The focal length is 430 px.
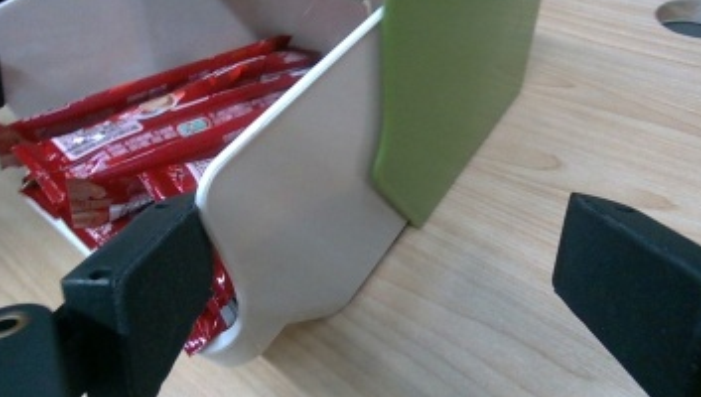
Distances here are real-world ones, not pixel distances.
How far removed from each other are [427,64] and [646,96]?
0.583 feet

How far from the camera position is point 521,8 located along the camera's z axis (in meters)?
0.194

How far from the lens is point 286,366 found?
0.172 meters

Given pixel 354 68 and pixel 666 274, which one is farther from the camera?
pixel 354 68

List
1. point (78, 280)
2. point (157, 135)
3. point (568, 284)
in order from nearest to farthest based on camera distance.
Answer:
point (78, 280), point (568, 284), point (157, 135)

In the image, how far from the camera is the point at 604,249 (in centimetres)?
8.5

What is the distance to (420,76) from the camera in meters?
0.136

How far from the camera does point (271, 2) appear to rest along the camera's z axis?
0.690ft

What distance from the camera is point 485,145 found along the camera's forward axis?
0.771 feet

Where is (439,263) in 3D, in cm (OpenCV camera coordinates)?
(4.0, 2.9, 19.3)

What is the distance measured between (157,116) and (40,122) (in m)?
0.042

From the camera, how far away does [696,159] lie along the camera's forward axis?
212 millimetres

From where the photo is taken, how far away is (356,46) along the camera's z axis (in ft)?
0.311

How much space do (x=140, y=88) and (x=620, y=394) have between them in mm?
218

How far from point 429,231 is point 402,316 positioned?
0.147 feet

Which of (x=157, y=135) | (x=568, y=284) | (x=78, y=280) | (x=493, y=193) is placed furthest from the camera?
(x=493, y=193)

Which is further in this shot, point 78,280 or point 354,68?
point 354,68

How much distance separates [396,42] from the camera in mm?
108

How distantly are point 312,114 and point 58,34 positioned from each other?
135 millimetres

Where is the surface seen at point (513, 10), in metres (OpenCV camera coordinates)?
(0.070, -0.081, 0.186)

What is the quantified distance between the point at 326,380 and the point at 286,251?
8.0 centimetres

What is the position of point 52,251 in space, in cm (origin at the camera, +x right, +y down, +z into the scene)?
(-15.9, 2.8, 22.4)

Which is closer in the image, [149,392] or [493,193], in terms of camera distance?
[149,392]
